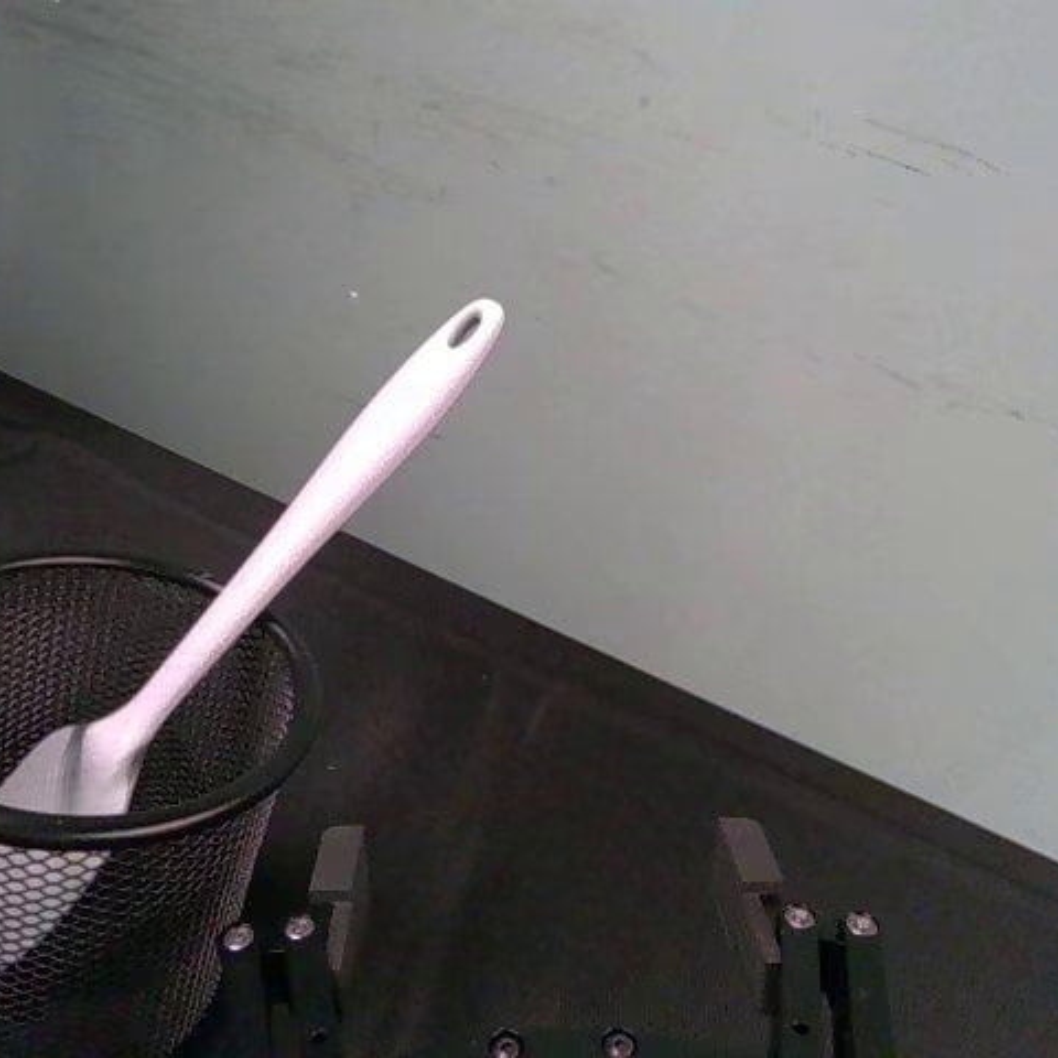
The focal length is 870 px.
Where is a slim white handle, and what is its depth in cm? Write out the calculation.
Position in the image: (422, 391)
Opposite edges: (121, 730), (498, 305)
Size in pixels = √((498 − 121)² + (730 − 305)²) = 568 px
Real size ≈ 13.6 cm
Distance = focal length × real size / size in pixels = 870 × 13.6 / 568 = 20.8 cm
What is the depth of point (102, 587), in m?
0.21
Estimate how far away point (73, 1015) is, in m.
0.18
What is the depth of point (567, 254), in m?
0.67
